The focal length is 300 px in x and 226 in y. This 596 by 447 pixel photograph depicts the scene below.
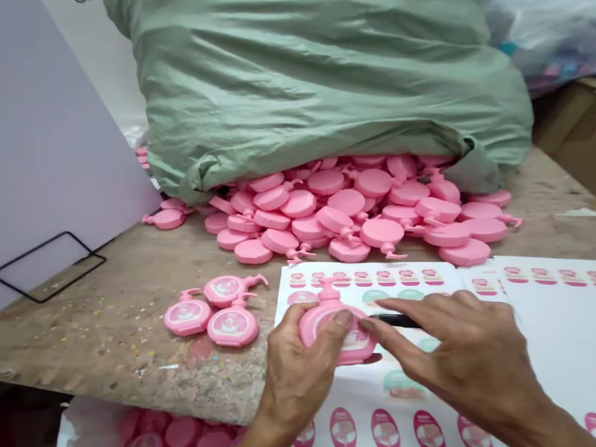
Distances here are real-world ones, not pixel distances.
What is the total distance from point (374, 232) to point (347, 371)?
27.7cm

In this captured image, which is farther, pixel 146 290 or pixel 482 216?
pixel 482 216

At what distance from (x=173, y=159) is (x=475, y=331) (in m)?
0.62

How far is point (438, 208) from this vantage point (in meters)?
0.51

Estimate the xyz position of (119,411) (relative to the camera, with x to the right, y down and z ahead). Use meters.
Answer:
(-0.375, 0.522, 0.520)

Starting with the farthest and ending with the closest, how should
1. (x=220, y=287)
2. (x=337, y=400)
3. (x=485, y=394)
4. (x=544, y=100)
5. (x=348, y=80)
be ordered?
(x=544, y=100) → (x=348, y=80) → (x=220, y=287) → (x=337, y=400) → (x=485, y=394)

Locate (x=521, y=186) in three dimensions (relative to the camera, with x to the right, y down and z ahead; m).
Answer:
(0.450, -0.093, 0.673)

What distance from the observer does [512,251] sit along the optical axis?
50.3cm

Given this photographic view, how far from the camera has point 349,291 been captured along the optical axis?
0.43m

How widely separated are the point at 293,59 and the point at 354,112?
0.496 feet

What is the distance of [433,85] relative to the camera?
565 mm

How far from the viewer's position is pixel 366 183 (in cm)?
56.8

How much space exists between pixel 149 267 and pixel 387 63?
0.62 m

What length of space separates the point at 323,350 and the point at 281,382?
0.142 feet

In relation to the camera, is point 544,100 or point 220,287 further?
point 544,100

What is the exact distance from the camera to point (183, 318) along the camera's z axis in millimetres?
378

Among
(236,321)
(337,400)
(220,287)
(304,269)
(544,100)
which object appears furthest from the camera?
(544,100)

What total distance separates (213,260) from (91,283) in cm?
23.2

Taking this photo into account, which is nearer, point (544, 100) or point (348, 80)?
point (348, 80)

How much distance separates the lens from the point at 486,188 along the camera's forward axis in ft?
1.92

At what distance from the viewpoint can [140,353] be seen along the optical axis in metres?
0.36

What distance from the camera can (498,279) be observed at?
445mm

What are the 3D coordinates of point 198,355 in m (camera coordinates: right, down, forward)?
(-0.132, 0.232, 0.354)
